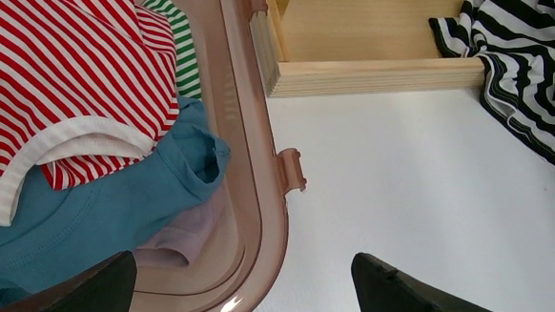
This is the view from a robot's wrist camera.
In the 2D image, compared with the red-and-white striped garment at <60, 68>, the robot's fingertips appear lower.
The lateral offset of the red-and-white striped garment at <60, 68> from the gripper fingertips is 12.7 cm left.
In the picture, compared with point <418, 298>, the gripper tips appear higher.
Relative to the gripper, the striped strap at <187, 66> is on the left.
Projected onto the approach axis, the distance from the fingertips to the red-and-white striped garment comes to 15.2 cm.
